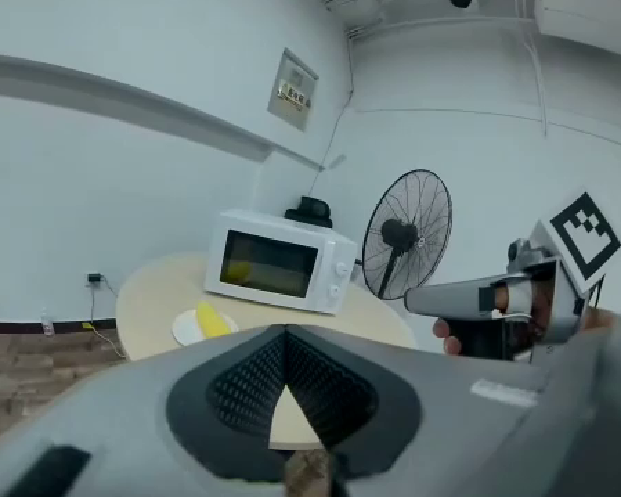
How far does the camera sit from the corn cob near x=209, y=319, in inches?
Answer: 17 inches
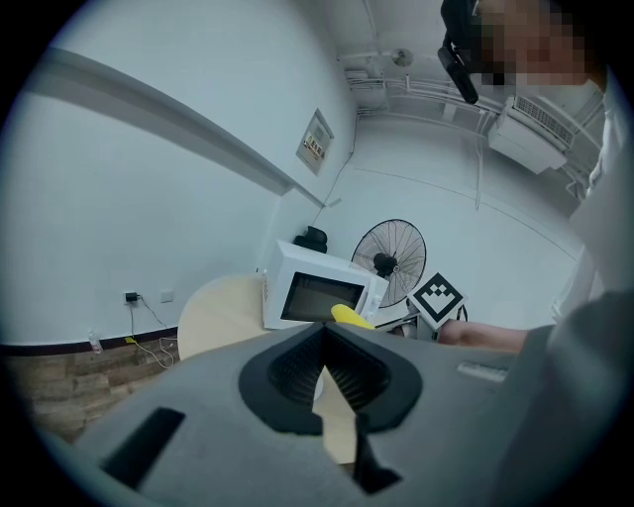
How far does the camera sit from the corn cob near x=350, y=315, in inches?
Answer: 11 inches
